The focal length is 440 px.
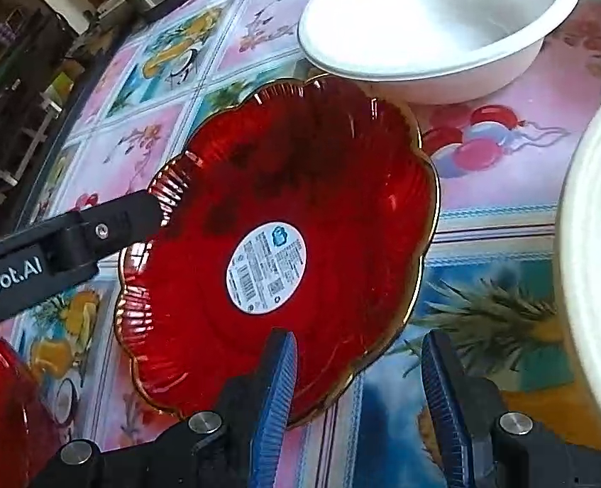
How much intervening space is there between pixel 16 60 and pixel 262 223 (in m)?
1.859

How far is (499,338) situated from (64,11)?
11.033ft

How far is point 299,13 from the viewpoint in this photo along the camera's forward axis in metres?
0.296

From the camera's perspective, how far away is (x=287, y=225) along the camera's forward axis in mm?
204

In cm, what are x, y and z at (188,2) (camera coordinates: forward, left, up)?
(44.8, 14.0, 28.0)

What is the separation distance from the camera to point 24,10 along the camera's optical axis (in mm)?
2497

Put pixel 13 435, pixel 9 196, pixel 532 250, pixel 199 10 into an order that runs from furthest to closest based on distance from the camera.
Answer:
pixel 9 196 → pixel 199 10 → pixel 13 435 → pixel 532 250

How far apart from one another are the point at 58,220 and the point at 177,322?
10.8cm

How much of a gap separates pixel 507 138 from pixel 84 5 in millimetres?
3239

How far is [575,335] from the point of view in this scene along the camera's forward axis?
0.260 feet

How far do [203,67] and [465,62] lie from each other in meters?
0.255

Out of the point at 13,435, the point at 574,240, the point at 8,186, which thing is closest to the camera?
the point at 574,240

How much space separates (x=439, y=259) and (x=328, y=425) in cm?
7.6

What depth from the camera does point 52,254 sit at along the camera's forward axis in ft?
0.345

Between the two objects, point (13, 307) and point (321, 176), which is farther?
point (321, 176)

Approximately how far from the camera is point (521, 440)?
0.219 ft

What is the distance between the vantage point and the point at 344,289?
6.81 inches

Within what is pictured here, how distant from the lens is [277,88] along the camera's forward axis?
0.667ft

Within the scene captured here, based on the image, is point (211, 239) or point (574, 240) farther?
point (211, 239)

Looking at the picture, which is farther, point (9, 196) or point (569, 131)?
point (9, 196)

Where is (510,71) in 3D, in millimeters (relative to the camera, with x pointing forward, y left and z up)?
(154, -84, 71)

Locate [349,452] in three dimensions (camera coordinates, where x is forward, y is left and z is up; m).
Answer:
(0.145, -0.016, -0.075)

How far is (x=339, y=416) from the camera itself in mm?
153
